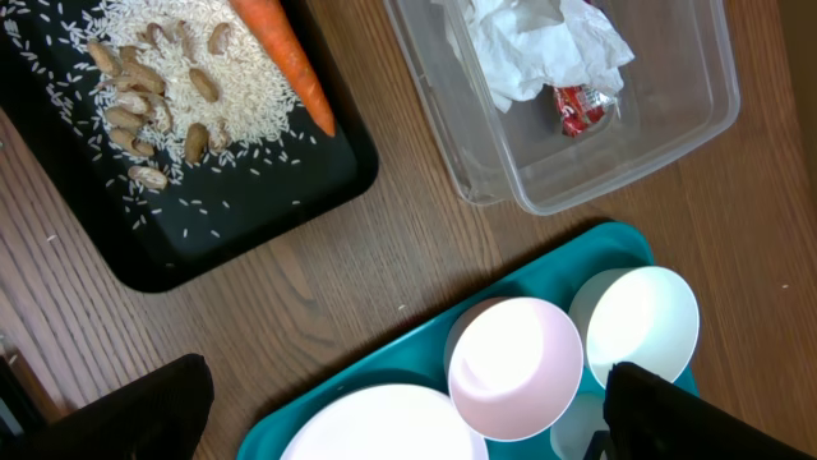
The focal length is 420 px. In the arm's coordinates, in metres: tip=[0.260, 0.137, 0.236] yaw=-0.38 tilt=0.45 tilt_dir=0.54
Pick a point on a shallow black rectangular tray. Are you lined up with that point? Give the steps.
Shallow black rectangular tray: pixel (155, 257)
Where the gripper would land: (322, 241)
Gap right in the image ~ -0.119 m
Gap up in the image ~ -0.009 m
Image right, in the arm's axes = (cos(yaw), sin(yaw)) = (cos(-0.38), sin(-0.38)) = (0.929, -0.371)
Image up, in the arm's axes = (-sin(yaw), cos(yaw)) = (0.371, 0.929)
Move = gap right * image right + gap up * image up = -0.119 * (0.929, -0.371) + (-0.009) * (0.371, 0.929) = (-0.114, 0.036) m
Goal = tip + move = (0.260, 0.137) + (-0.114, 0.036) = (0.146, 0.173) m
Distance to move = sqrt((-0.114)**2 + 0.036**2) = 0.120 m
Lined up (within 0.02 m)? 0.120 >= 0.02, so no
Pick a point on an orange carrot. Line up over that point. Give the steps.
Orange carrot: pixel (276, 31)
Where the gripper would land: (322, 241)
Gap right in the image ~ -0.032 m
Gap up in the image ~ 0.147 m
Image right, in the arm's axes = (cos(yaw), sin(yaw)) = (cos(-0.38), sin(-0.38)) = (0.929, -0.371)
Image up, in the arm's axes = (-sin(yaw), cos(yaw)) = (0.371, 0.929)
Move = gap right * image right + gap up * image up = -0.032 * (0.929, -0.371) + 0.147 * (0.371, 0.929) = (0.025, 0.148) m
Goal = tip + move = (0.260, 0.137) + (0.025, 0.148) = (0.285, 0.285) m
Distance to move = sqrt(0.025**2 + 0.148**2) = 0.150 m
Lined up before moving (within 0.02 m)? 0.150 >= 0.02, so no
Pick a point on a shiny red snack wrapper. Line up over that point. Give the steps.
Shiny red snack wrapper: pixel (582, 104)
Where the gripper would land: (322, 241)
Gap right in the image ~ 0.206 m
Gap up in the image ~ 0.113 m
Image right, in the arm's axes = (cos(yaw), sin(yaw)) = (cos(-0.38), sin(-0.38)) = (0.929, -0.371)
Image up, in the arm's axes = (-sin(yaw), cos(yaw)) = (0.371, 0.929)
Move = gap right * image right + gap up * image up = 0.206 * (0.929, -0.371) + 0.113 * (0.371, 0.929) = (0.233, 0.029) m
Goal = tip + move = (0.260, 0.137) + (0.233, 0.029) = (0.493, 0.166) m
Distance to move = sqrt(0.233**2 + 0.029**2) = 0.235 m
Lined up before moving (within 0.02 m)? 0.235 >= 0.02, so no
